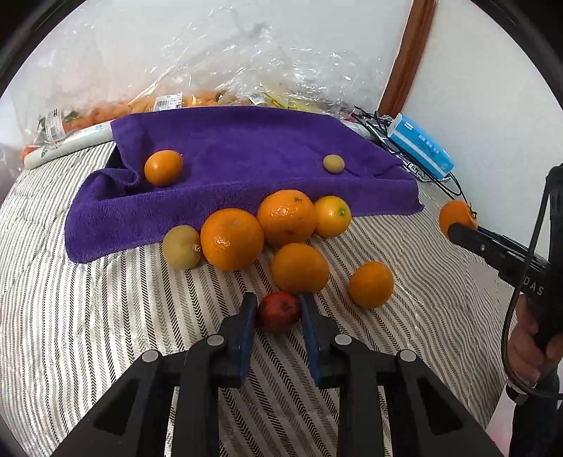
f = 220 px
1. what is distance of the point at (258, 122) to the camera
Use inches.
approximately 11.4 in
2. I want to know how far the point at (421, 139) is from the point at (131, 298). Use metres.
approximately 0.505 m
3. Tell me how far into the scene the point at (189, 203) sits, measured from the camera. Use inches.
approximately 5.2 in
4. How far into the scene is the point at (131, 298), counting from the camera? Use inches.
approximately 4.4 in
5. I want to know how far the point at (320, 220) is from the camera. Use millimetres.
approximately 163 mm
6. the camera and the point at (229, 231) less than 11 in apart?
yes
